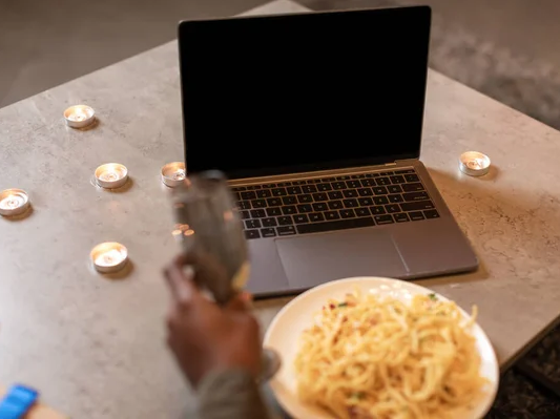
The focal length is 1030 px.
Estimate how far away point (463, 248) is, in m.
1.18
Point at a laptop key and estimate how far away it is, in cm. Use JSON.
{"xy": [335, 225], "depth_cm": 121.0}
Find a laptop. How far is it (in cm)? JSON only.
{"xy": [320, 143], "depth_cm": 126.9}
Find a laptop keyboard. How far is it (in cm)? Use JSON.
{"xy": [333, 203], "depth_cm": 124.0}
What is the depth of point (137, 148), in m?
1.34
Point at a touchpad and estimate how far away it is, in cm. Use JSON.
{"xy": [339, 256], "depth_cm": 117.5}
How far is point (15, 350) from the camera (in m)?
1.08
